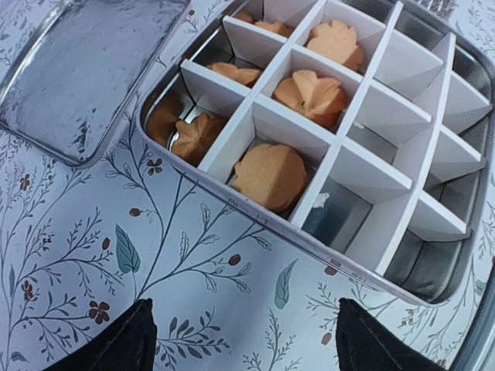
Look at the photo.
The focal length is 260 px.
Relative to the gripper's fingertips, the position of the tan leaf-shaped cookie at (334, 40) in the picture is higher.
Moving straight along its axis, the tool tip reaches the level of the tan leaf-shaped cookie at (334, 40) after 10 centimetres.
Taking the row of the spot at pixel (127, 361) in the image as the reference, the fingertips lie above it.
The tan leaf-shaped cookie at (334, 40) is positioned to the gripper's right.
